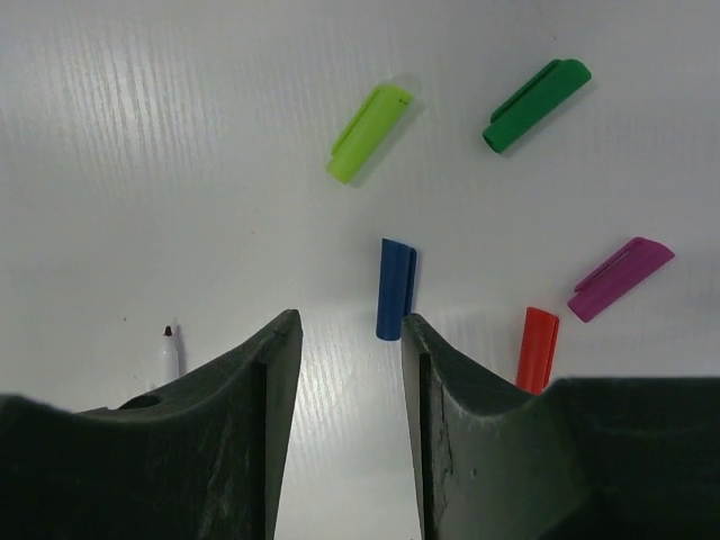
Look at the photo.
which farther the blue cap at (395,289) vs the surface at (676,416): the blue cap at (395,289)
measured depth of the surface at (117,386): 20 centimetres
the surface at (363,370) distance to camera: 19 centimetres
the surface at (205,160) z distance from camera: 18 centimetres
